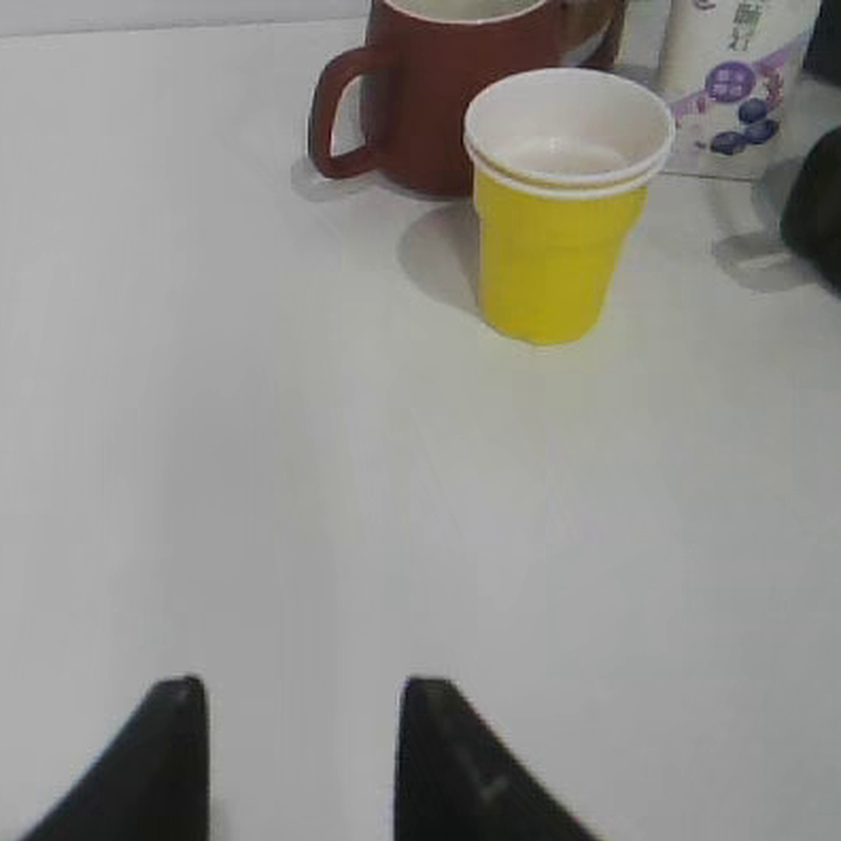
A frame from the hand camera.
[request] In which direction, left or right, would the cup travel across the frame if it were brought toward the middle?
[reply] left
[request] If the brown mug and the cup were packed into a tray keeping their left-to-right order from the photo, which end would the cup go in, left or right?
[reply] right
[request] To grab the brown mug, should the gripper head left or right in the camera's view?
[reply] right
